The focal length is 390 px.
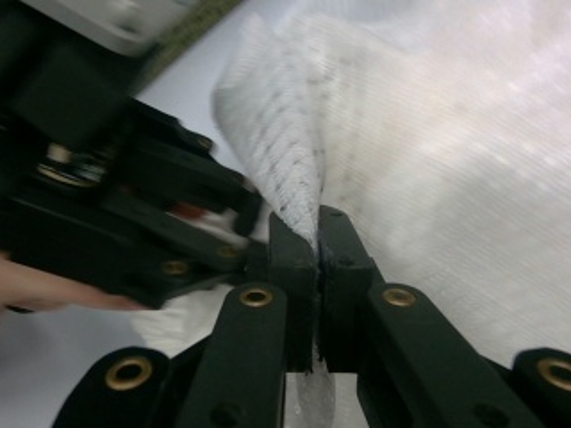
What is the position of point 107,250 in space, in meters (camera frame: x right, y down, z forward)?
(-0.058, 0.012, 0.125)

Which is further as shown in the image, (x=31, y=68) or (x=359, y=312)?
(x=31, y=68)

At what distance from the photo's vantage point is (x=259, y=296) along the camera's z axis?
74 millimetres

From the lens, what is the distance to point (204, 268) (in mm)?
149

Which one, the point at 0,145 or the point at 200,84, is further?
the point at 200,84

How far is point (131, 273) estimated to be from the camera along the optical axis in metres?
0.134

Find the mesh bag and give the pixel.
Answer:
(475, 161)

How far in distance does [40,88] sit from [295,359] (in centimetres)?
9.6

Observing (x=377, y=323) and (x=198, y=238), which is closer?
(x=377, y=323)

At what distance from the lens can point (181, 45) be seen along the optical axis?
0.339 m

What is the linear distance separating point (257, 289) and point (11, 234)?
8.8 cm

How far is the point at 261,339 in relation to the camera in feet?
0.202

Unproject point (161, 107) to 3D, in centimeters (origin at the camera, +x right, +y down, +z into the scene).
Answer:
(-10.2, -8.8, 31.5)

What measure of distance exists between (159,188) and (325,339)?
10.4cm

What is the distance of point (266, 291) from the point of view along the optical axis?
0.242 feet

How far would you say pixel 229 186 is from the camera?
0.538 ft

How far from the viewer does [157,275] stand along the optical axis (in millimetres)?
138
